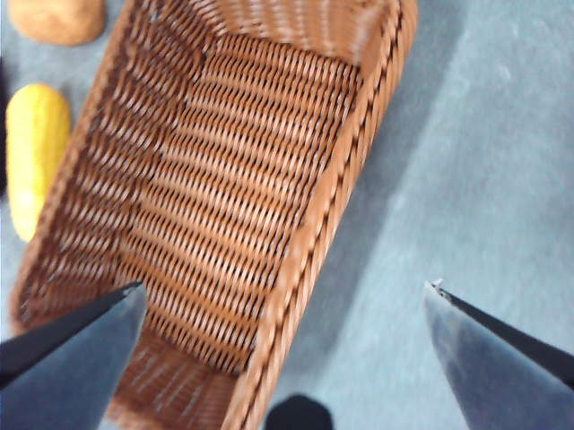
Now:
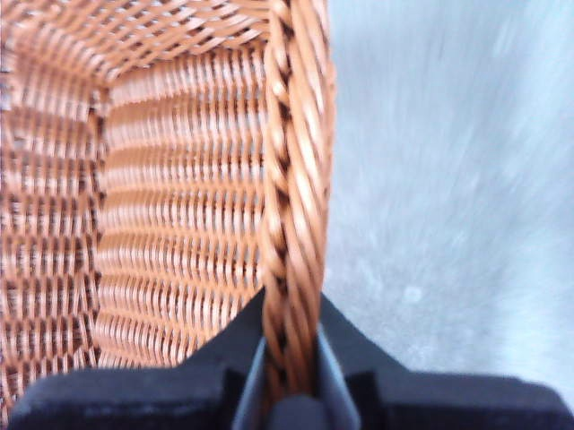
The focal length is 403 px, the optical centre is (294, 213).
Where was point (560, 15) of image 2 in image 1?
out of view
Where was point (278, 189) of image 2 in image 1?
moved
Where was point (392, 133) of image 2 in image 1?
hidden
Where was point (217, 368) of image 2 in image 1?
on the gripper
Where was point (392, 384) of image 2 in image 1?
on the gripper
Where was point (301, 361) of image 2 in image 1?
on the gripper
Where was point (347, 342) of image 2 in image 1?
on the gripper
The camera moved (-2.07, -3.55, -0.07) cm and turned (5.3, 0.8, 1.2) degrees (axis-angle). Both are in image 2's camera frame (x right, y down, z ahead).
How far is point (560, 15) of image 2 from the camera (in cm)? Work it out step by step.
In image 1: out of view, so can't triangulate
Depth ≈ 26.7 cm
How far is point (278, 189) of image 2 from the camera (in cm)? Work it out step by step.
In image 1: it moved, so can't triangulate
Depth ≈ 9.9 cm
